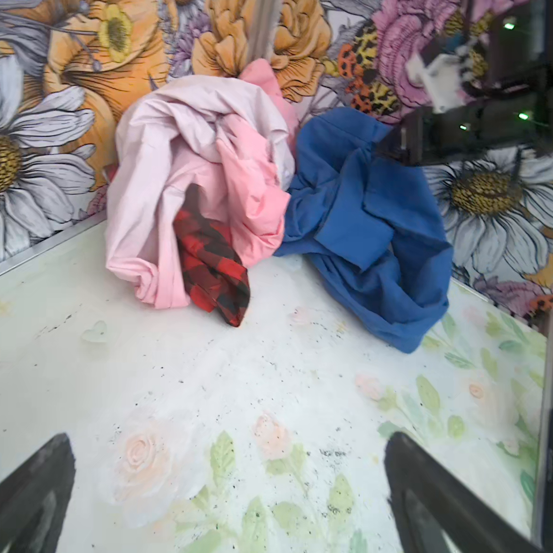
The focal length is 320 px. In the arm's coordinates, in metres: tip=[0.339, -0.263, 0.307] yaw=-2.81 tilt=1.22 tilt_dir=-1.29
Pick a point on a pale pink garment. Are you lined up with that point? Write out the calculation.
Pale pink garment: at (206, 132)
Going straight down, the gripper lands at: (191, 552)
Gap right in the picture ≈ -0.016 m (measured in the arm's xy plane; from this camera angle, the point appears right of the landing spot)
Gap up in the picture ≈ 0.431 m
Picture right, in the arm's axes = (cos(yaw), sin(yaw)) = (cos(-2.81), sin(-2.81)) = (-0.946, -0.326)
Picture up, in the arm's axes = (-sin(yaw), cos(yaw)) = (0.326, -0.946)
Move = gap right * picture right + gap up * picture up = -0.016 * (-0.946, -0.326) + 0.431 * (0.326, -0.946) = (0.156, -0.403) m
Goal = tip + move = (0.339, -0.263) + (0.156, -0.403) = (0.495, -0.666) m
Distance to move = sqrt(0.156^2 + (-0.403)^2) = 0.432 m
Lined up (within 0.02 m)? 0.432 >= 0.02, so no
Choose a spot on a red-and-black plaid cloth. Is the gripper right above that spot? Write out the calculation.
Red-and-black plaid cloth: at (215, 276)
Going straight down, the gripper lands at: (191, 552)
Gap right in the picture ≈ 0.013 m
Gap up in the picture ≈ 0.294 m
Picture right, in the arm's axes = (cos(yaw), sin(yaw)) = (cos(-2.81), sin(-2.81)) = (-0.946, -0.326)
Picture up, in the arm's axes = (-sin(yaw), cos(yaw)) = (0.326, -0.946)
Move = gap right * picture right + gap up * picture up = 0.013 * (-0.946, -0.326) + 0.294 * (0.326, -0.946) = (0.084, -0.282) m
Goal = tip + move = (0.339, -0.263) + (0.084, -0.282) = (0.423, -0.545) m
Distance to move = sqrt(0.084^2 + (-0.282)^2) = 0.294 m
Lined up (within 0.02 m)? 0.294 >= 0.02, so no
